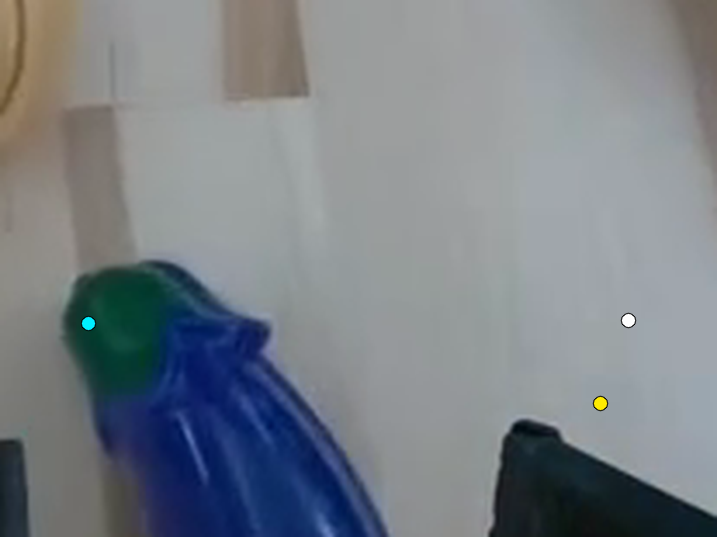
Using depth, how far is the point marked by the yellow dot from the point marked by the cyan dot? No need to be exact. 9 centimetres
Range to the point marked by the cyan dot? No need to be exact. 16 centimetres
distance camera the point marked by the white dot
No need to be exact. 21 centimetres
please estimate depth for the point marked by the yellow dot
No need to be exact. 21 centimetres
